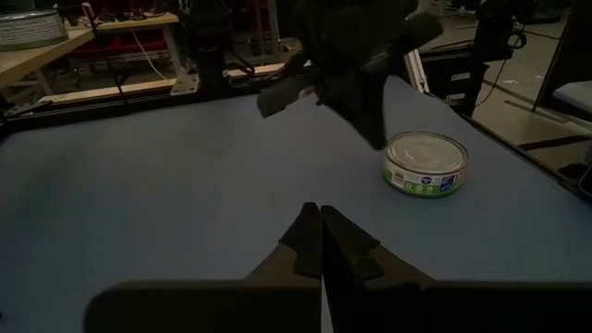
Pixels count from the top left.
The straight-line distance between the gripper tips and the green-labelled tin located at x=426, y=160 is 23.2 cm.
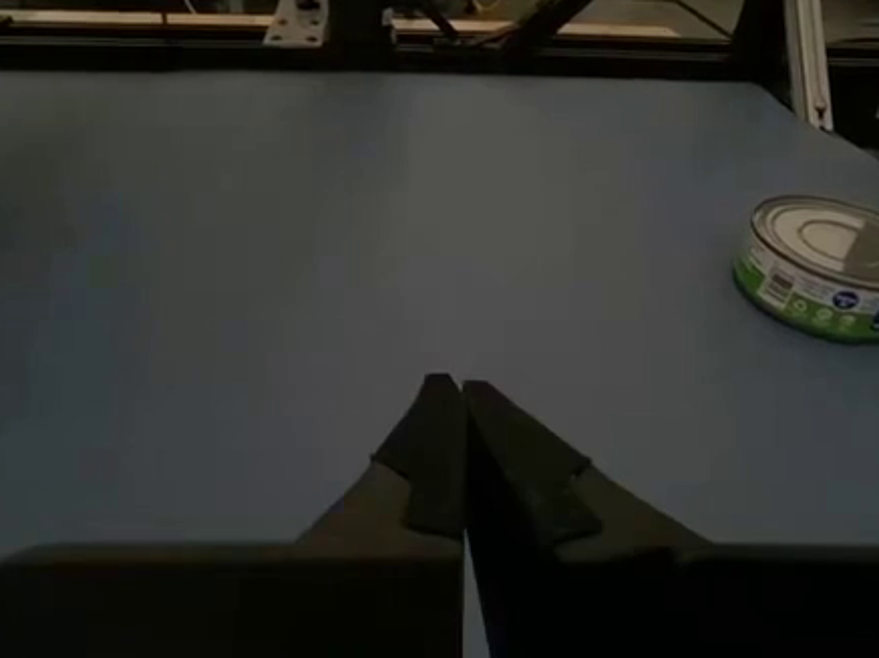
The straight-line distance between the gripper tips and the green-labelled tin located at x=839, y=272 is 25.8 cm.
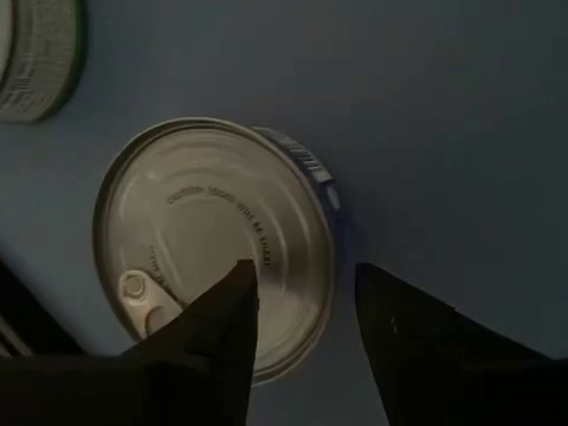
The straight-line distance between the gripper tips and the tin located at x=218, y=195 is 3.8 cm.
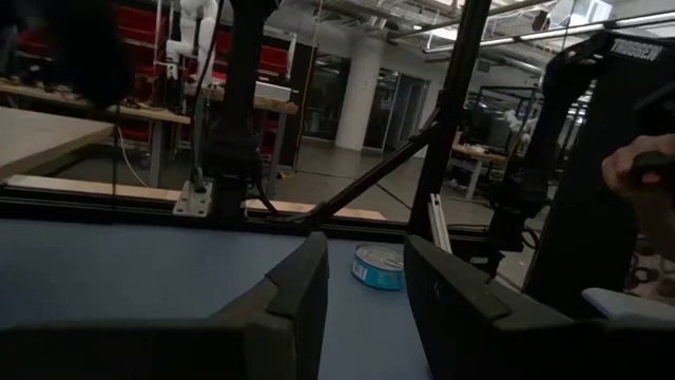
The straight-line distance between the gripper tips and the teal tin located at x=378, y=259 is 40.0 cm.
